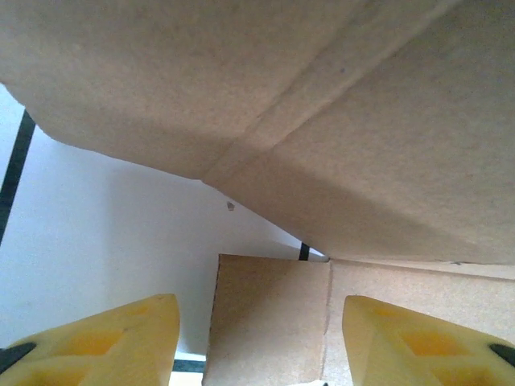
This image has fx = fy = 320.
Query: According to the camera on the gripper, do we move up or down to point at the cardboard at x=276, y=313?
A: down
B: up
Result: A
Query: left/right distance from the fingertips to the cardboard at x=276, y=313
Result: Right by 0.006 meters.
